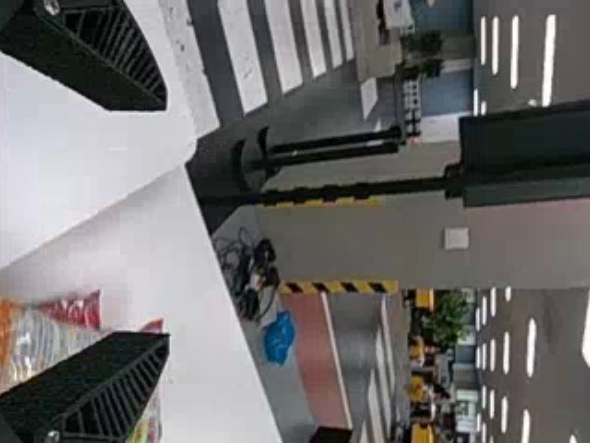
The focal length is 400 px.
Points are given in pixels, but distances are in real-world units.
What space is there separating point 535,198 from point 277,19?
2398mm

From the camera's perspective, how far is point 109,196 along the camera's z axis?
16.92 inches

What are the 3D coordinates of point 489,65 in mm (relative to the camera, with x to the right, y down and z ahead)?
(5010, -4019, 9970)

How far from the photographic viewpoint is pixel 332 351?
394.7 cm

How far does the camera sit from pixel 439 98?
14163 millimetres

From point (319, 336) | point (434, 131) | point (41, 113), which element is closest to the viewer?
point (41, 113)

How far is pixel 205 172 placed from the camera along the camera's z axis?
6.622 feet

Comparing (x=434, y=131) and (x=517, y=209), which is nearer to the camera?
(x=517, y=209)

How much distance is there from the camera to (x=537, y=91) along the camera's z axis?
19.407ft

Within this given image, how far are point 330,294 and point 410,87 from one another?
39.452ft

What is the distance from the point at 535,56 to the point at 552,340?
4.321 meters

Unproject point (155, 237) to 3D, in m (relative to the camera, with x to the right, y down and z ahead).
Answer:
(-0.187, 0.021, 0.552)

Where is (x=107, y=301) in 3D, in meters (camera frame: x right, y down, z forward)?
(-0.212, 0.091, 0.466)

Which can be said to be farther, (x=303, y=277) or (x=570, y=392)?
(x=570, y=392)

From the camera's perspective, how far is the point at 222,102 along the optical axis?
2.193 m

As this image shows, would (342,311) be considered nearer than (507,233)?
No

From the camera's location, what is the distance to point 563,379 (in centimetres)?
532.9

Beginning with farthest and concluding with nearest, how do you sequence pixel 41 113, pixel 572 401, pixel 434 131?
pixel 434 131 > pixel 572 401 > pixel 41 113

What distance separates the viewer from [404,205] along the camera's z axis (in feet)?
7.240

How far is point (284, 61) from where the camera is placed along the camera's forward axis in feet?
10.258

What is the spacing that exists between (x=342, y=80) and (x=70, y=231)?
498.6cm

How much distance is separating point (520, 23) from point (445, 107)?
7816 mm

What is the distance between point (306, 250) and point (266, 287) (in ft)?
1.110
